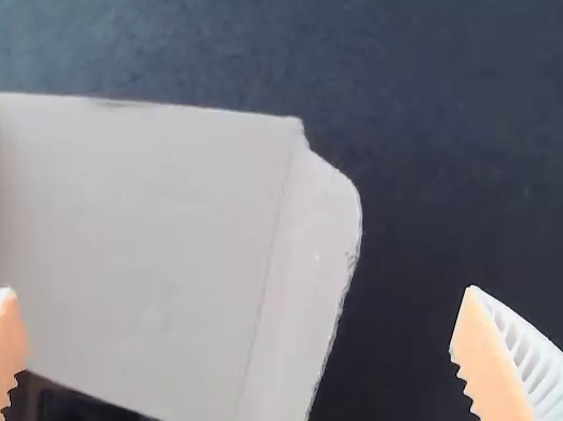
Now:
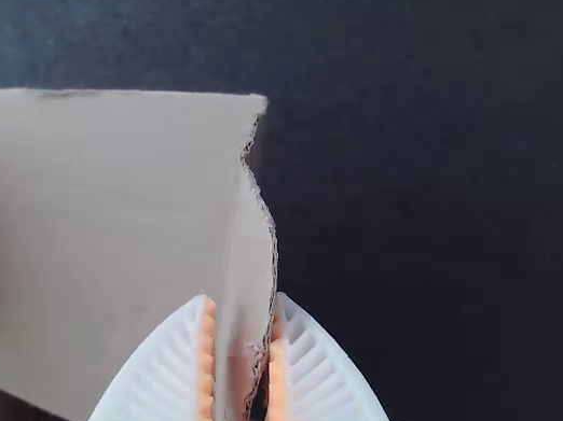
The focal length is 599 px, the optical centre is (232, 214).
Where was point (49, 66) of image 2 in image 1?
[63, 79]
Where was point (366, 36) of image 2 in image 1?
[361, 72]
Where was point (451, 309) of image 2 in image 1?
[429, 313]
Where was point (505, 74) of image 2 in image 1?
[483, 112]
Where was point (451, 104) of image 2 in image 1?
[434, 136]
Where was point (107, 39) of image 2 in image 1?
[121, 58]
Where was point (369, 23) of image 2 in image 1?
[365, 61]
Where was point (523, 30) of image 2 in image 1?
[501, 73]
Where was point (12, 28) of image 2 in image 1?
[27, 40]
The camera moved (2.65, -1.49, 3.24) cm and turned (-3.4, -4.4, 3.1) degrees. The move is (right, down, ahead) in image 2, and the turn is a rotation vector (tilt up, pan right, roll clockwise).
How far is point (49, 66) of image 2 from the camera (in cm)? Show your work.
In image 1: (63, 79)
Lens distortion: too large to triangulate
Depth: about 36.8 cm
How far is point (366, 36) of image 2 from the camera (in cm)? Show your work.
In image 1: (361, 72)
Lens distortion: too large to triangulate
Depth: about 29.2 cm
